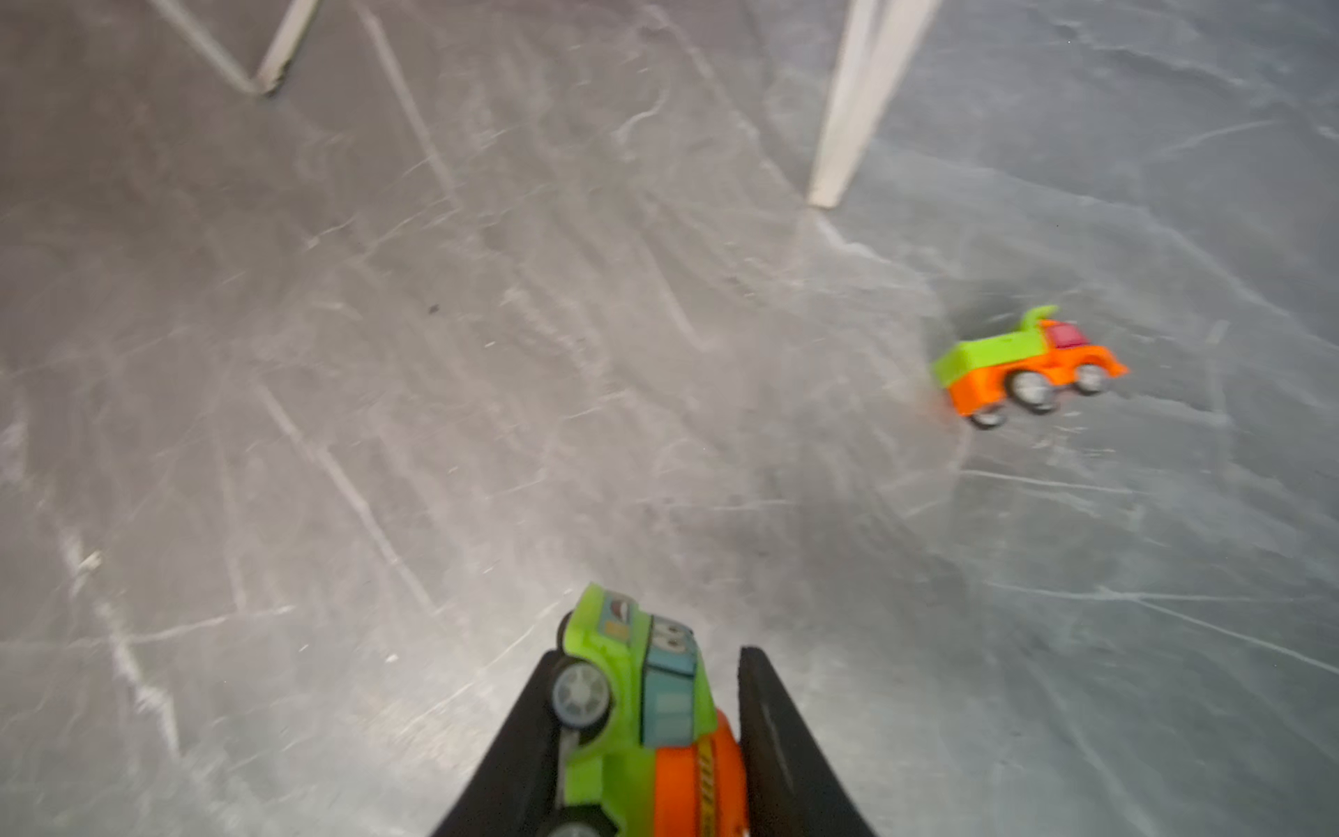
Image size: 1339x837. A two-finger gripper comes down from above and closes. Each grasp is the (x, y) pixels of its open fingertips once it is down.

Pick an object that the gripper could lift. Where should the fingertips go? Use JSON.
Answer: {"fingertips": [[963, 315], [1044, 446]]}

